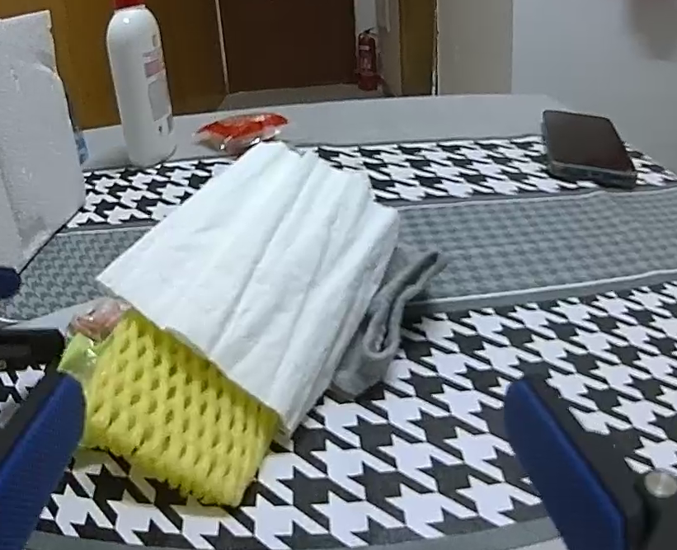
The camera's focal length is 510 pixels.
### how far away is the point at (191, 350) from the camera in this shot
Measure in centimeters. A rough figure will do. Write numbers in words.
Eighteen centimetres

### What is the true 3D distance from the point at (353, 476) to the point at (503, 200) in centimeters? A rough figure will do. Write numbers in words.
Twenty-four centimetres

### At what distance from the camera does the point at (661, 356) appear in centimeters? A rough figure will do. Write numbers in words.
Twenty centimetres

